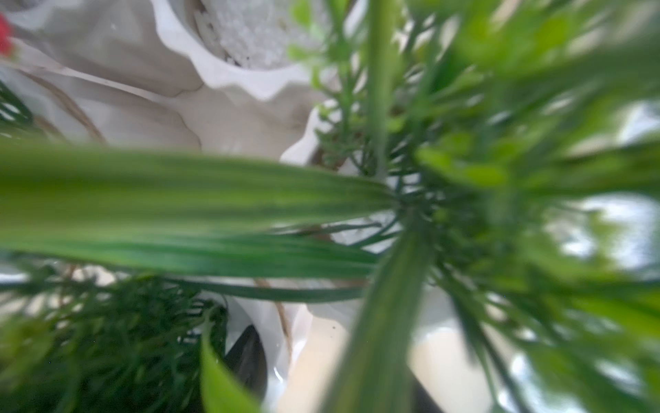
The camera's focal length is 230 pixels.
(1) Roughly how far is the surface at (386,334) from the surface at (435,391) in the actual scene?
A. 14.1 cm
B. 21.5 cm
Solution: A.
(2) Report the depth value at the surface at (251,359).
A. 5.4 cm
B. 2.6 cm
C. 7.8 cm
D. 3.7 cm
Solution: C.
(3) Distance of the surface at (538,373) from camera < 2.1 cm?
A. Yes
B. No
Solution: B.
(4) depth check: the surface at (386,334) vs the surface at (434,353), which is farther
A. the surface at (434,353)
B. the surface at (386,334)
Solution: A.
